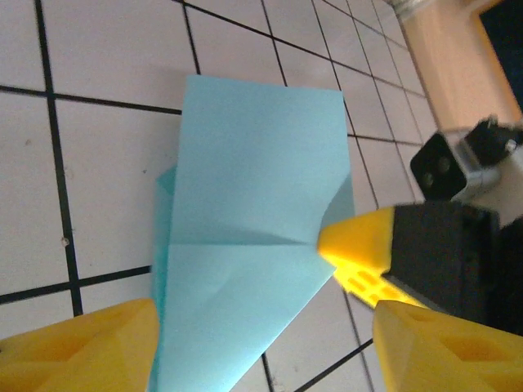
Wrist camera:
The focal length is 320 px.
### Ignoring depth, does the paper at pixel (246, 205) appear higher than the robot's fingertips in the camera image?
Yes.

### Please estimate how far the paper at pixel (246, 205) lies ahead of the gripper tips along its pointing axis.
8.3 centimetres in the pointing direction.

